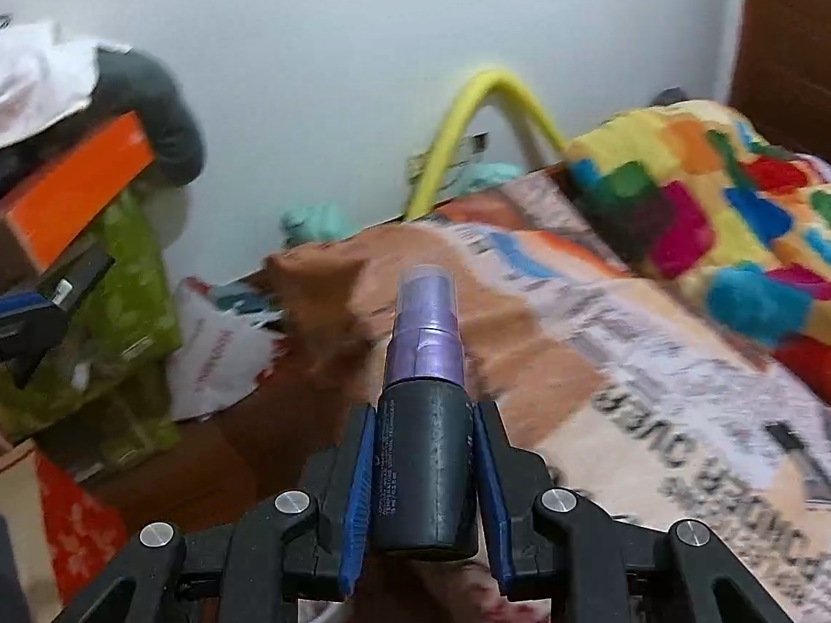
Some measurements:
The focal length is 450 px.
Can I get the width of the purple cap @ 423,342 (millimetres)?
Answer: 18
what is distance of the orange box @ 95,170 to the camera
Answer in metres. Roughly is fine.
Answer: 0.46
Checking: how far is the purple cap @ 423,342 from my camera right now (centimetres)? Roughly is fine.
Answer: 12
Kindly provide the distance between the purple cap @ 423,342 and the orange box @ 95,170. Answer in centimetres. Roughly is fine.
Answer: 58
